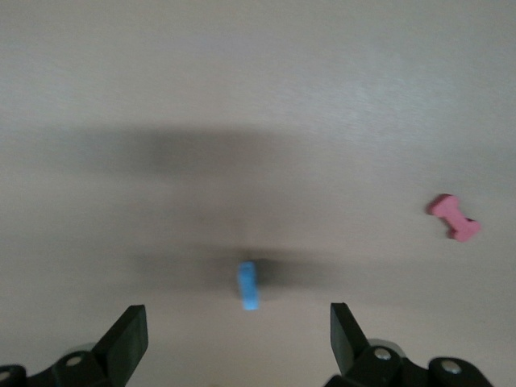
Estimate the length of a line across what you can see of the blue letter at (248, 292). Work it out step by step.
Physical span ≈ 3.3 cm
Endpoints: (245, 261), (250, 309)
Apparent span = sqrt((250 - 245)^2 + (309 - 261)^2) = 48 px
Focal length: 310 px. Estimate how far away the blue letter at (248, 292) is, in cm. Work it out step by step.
Distance from the camera = focal length * physical span / apparent span = 310 * 3.3 / 48 = 21.3 cm
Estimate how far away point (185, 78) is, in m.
0.201
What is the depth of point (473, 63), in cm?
19.1
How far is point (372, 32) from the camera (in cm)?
19.0
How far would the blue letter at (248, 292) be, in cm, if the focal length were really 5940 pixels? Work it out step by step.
Distance from the camera = focal length * physical span / apparent span = 5940 * 3.3 / 48 = 408.4 cm
